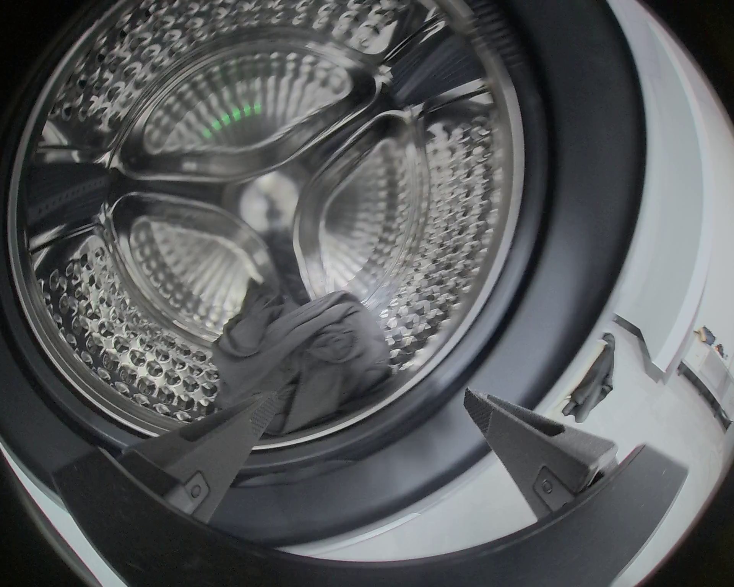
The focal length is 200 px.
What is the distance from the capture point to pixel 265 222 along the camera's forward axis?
0.242 m

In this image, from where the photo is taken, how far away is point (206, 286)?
0.769ft

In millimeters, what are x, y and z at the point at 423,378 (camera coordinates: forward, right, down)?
(144, 44, 67)

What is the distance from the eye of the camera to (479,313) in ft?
0.416

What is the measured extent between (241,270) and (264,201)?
99mm

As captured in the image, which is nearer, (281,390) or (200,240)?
(281,390)

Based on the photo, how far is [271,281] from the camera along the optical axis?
10.22 inches

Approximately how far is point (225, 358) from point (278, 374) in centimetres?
5.7

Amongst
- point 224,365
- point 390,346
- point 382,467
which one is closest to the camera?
point 382,467

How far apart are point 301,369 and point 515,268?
0.178 meters

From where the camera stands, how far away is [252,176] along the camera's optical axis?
0.684ft

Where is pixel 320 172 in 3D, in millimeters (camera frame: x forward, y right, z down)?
(232, -60, -156)

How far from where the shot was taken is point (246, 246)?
0.790ft

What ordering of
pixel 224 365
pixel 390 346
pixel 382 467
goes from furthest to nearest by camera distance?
pixel 390 346
pixel 224 365
pixel 382 467

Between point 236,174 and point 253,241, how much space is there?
0.300ft

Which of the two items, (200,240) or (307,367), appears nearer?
(307,367)

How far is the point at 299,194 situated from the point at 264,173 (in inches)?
2.10

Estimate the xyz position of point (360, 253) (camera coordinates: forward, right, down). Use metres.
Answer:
(0.269, -0.009, -0.053)

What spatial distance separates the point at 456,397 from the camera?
119mm

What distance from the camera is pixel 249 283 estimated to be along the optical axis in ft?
0.830

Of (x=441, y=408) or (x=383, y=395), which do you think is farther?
(x=383, y=395)

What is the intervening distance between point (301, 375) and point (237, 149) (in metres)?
0.270

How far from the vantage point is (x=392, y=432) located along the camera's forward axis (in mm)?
126
